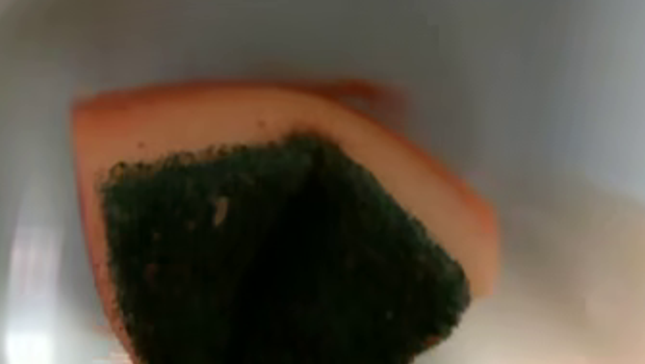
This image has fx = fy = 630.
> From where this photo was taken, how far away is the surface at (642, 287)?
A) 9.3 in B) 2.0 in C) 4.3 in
C) 4.3 in
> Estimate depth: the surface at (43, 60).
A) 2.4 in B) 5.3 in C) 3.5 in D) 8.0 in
C) 3.5 in
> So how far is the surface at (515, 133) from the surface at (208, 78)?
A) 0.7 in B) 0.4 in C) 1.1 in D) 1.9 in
D) 1.9 in
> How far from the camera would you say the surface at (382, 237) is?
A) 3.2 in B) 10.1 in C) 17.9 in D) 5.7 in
A) 3.2 in
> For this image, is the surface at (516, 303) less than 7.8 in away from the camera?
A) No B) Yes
B) Yes
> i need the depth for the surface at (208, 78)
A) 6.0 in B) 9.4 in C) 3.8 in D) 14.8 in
C) 3.8 in
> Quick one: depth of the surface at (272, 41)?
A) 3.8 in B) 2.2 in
A) 3.8 in
